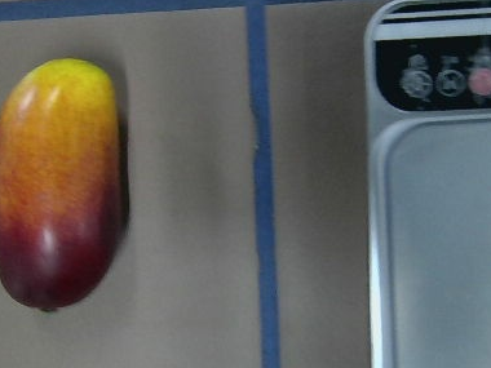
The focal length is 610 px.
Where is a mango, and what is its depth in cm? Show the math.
Position in the image: (53, 193)
Endpoints: (50, 61), (57, 308)
Apparent size = √((57 - 50)² + (308 - 61)²) = 247 px
True size ≈ 12.7 cm
Depth = focal length · true size / apparent size = 610 · 12.7 / 247 = 31.4 cm
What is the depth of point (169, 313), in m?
0.348
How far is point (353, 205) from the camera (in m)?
0.323
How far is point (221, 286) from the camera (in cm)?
34.2
